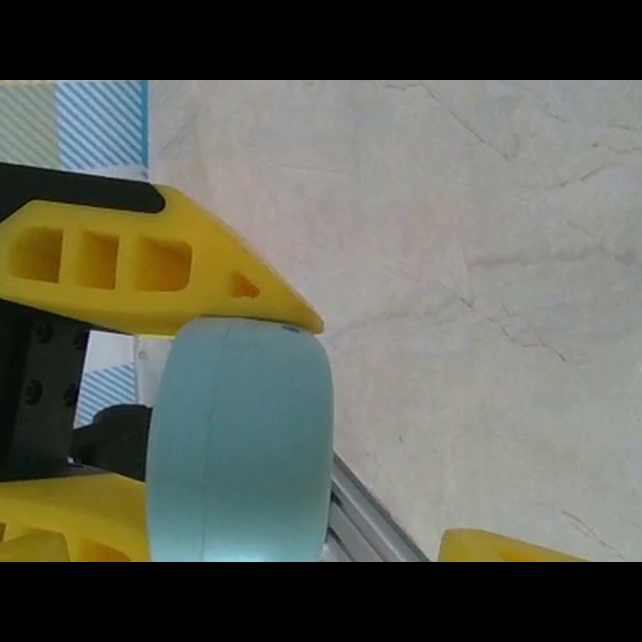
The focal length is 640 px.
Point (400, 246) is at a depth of 13.1 in.
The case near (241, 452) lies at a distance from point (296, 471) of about 0.3 in.
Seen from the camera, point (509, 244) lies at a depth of 10.9 in.
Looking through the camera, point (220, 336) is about 3.9 in away.
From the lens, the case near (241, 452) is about 3.6 in away.
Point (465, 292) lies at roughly 11.9 in from the camera.
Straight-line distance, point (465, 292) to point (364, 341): 3.4 in.
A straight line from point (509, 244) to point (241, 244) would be 7.3 in long.
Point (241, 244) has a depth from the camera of 4.6 in.
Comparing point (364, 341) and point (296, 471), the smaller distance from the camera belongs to point (296, 471).
